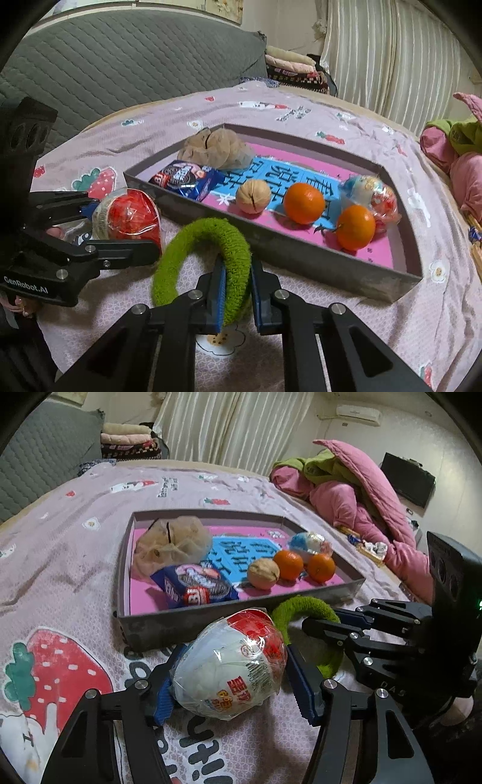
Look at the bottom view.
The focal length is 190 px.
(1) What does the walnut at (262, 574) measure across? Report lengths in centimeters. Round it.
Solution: 3
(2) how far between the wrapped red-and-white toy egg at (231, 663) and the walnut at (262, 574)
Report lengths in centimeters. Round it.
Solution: 12
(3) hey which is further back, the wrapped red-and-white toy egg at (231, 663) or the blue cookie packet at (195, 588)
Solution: blue cookie packet
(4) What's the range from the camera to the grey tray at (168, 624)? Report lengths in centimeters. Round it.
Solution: 12
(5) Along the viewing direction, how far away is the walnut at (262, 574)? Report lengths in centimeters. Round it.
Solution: 18
